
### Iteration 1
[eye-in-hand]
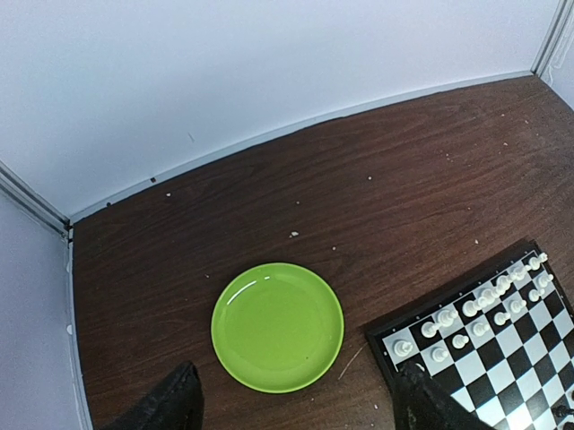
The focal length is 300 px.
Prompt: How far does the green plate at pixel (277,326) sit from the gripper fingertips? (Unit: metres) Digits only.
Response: 0.251


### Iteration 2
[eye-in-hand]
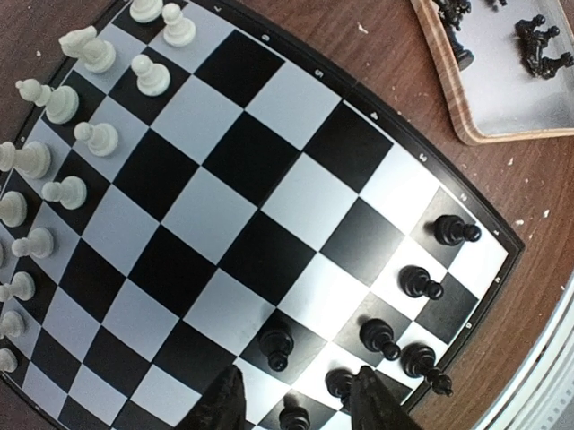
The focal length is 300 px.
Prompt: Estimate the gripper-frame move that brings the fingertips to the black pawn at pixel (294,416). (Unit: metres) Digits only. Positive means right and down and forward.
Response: -0.002, 0.058, 0.018

